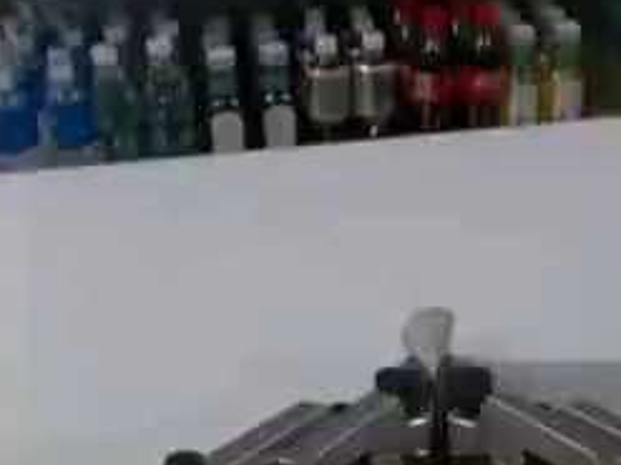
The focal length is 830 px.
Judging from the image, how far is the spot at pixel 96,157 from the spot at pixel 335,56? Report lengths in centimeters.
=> 36.1 cm
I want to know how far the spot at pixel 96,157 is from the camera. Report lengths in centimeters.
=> 118.1 cm
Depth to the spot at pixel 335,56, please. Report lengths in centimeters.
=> 114.7 cm
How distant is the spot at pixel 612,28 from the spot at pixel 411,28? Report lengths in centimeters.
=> 29.1 cm
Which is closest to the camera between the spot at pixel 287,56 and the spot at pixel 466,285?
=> the spot at pixel 466,285
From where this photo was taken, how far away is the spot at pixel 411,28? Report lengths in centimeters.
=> 116.9 cm
